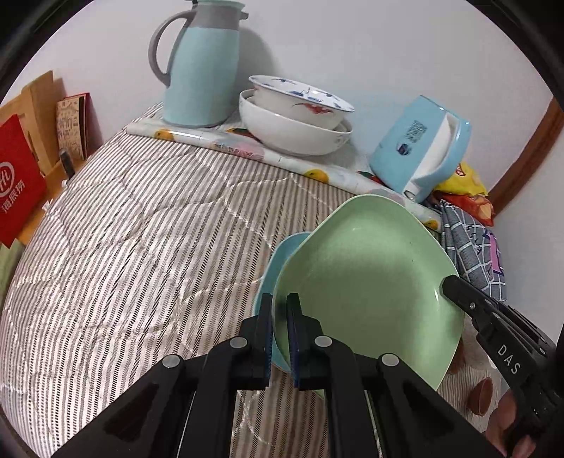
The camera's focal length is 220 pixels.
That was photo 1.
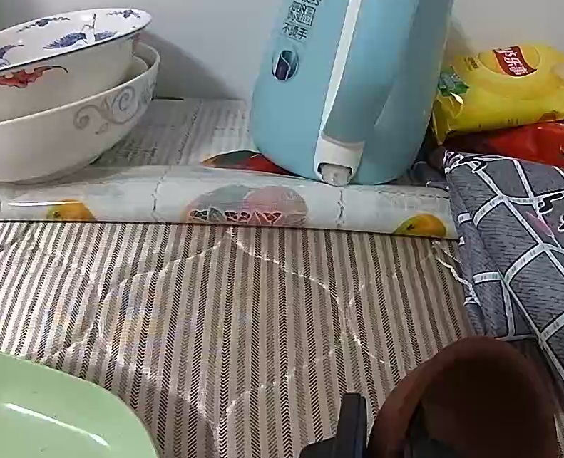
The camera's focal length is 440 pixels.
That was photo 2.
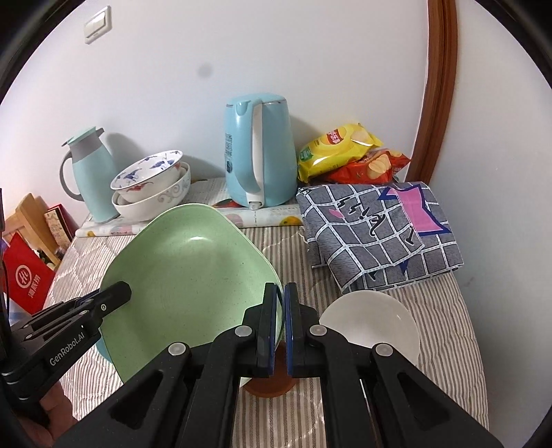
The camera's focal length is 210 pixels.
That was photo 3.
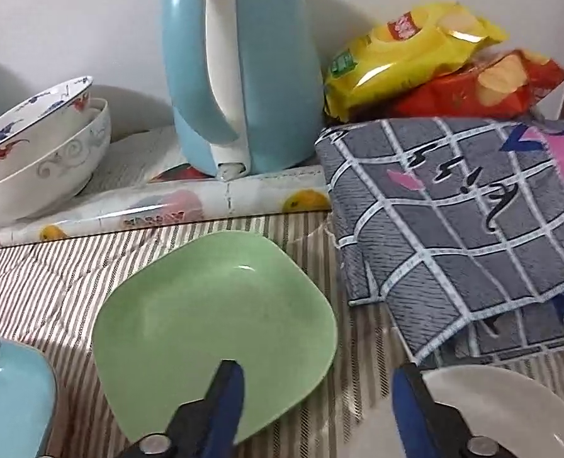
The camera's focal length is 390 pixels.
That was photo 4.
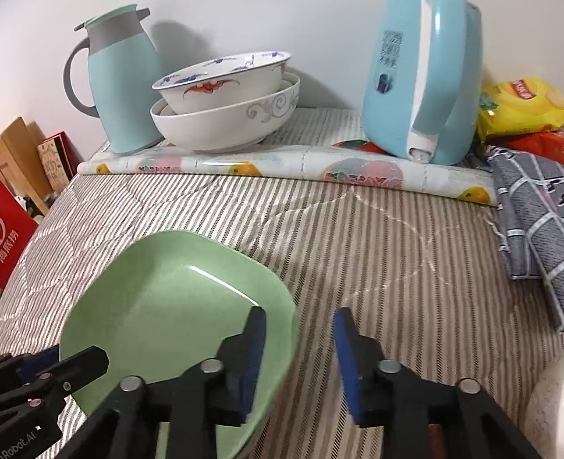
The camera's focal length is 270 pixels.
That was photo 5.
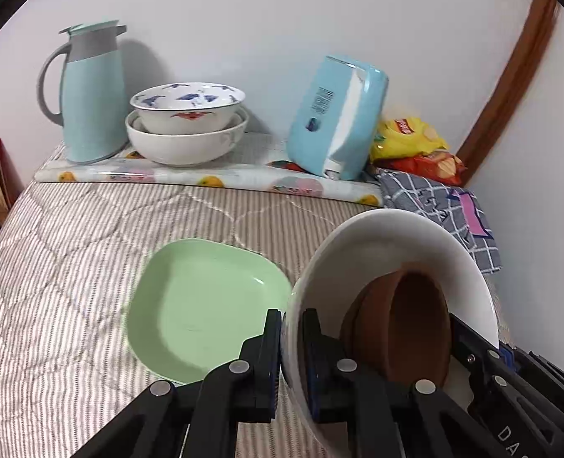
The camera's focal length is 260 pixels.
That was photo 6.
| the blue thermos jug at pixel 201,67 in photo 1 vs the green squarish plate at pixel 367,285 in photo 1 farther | The blue thermos jug |
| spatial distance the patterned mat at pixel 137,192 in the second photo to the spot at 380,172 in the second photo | 175 millimeters |
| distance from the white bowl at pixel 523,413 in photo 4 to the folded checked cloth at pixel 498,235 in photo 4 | 124 millimeters |
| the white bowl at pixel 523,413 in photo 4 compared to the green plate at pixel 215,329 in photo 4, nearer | The white bowl |
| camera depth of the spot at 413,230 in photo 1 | 148 millimeters |
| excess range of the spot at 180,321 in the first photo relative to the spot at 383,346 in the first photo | 34 millimeters |
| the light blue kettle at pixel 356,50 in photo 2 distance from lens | 213 millimeters |
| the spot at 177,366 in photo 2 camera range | 222 millimeters |
